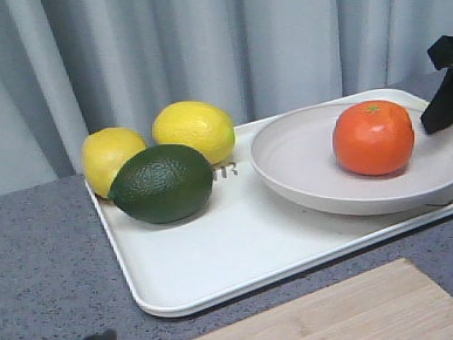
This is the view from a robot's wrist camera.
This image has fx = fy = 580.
Input: If the image is turned a quarter turn clockwise, does the orange at (373, 131) end up lower or higher than the lime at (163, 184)? Format: JSON
Output: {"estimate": "lower"}
Input: If a waterline drawn on the image rose steadily from its bottom edge, which of the lime or the orange at (373, 131) would it reach first? Format: JSON
Output: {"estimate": "the lime"}
Input: Suppose the image is rotated so its right edge becomes the top edge. Would the orange at (373, 131) be below or above the lime? Format: JSON
Output: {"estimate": "above"}
Input: Suppose the image is a map with north at the top. Is the lime north of the orange at (373, 131)? Format: JSON
Output: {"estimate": "no"}
